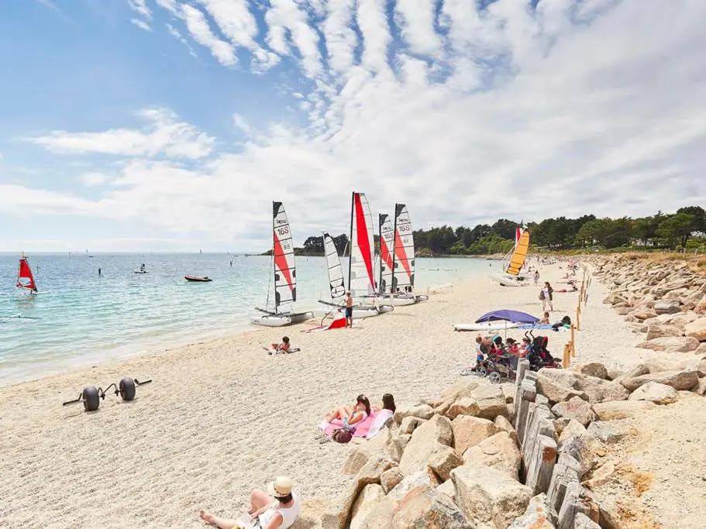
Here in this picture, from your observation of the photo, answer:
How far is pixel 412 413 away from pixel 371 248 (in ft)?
70.9

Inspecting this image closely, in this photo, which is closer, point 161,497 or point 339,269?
point 161,497

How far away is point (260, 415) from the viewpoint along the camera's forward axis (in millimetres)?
9484

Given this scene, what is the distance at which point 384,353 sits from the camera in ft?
49.1

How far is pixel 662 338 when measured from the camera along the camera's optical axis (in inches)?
488

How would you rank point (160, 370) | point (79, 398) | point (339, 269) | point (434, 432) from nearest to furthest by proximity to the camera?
point (434, 432), point (79, 398), point (160, 370), point (339, 269)

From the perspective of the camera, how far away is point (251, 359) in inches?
616

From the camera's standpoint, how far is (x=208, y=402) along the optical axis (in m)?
10.8

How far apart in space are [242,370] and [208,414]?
4.17 meters

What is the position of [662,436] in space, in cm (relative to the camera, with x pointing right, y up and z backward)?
(362, -201, -475)

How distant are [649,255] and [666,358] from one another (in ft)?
206

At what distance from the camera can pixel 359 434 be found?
308 inches

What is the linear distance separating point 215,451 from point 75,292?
53.7 m

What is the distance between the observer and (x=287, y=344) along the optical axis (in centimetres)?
1608

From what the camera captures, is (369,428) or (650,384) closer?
(650,384)

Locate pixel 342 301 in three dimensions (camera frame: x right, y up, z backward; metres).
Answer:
(-0.79, -2.72, -29.70)

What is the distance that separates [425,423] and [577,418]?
205cm

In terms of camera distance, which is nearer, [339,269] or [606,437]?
[606,437]

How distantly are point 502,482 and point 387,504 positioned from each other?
111 centimetres

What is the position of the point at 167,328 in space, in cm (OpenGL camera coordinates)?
(-1158, -402, -2539)

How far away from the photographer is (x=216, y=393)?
11453mm

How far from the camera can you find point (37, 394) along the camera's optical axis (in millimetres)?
12688

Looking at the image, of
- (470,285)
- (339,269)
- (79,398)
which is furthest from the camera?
(470,285)
